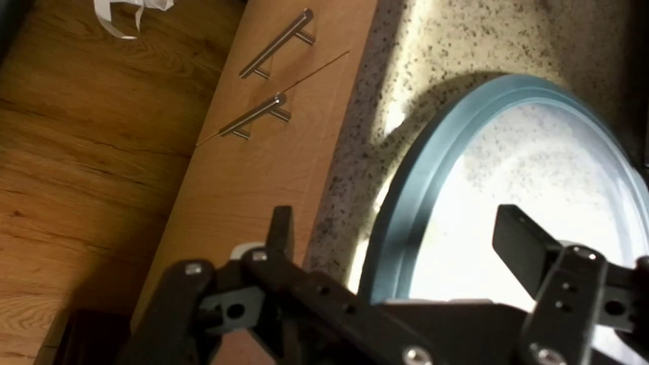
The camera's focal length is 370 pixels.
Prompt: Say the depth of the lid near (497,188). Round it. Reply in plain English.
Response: Looking through the camera, the lid near (497,188) is about 9 inches away.

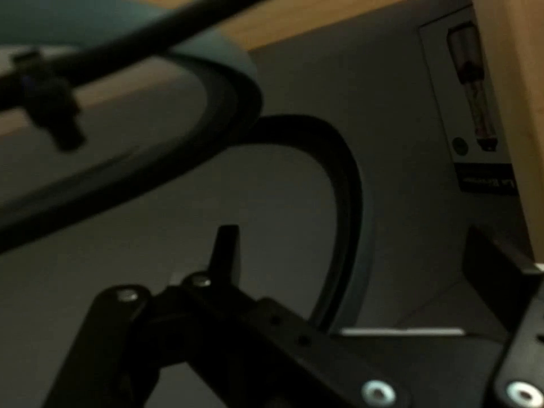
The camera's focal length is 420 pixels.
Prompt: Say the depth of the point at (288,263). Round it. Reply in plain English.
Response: Looking through the camera, the point at (288,263) is about 19 inches away.

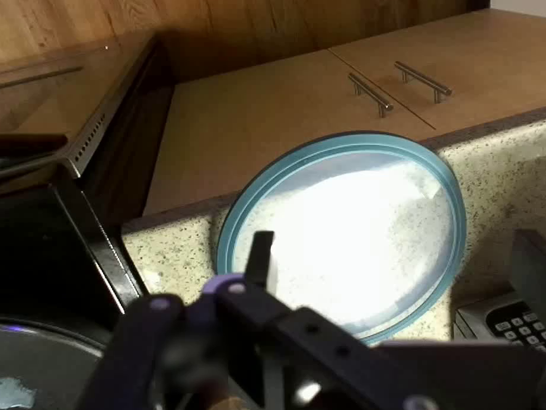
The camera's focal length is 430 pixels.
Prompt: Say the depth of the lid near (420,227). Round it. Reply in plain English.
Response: Looking through the camera, the lid near (420,227) is about 19 inches away.

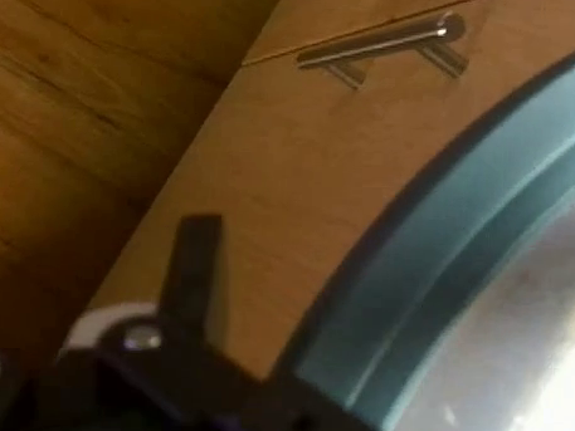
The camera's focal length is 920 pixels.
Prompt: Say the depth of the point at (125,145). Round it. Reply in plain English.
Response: Looking through the camera, the point at (125,145) is about 40 inches away.

